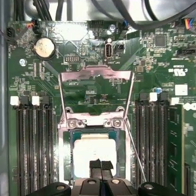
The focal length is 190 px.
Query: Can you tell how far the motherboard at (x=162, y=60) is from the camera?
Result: 208 millimeters
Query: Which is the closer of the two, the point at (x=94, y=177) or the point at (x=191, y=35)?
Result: The point at (x=94, y=177)
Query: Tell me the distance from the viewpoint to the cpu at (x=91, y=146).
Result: 196 millimeters
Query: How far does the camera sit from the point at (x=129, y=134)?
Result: 204 millimeters
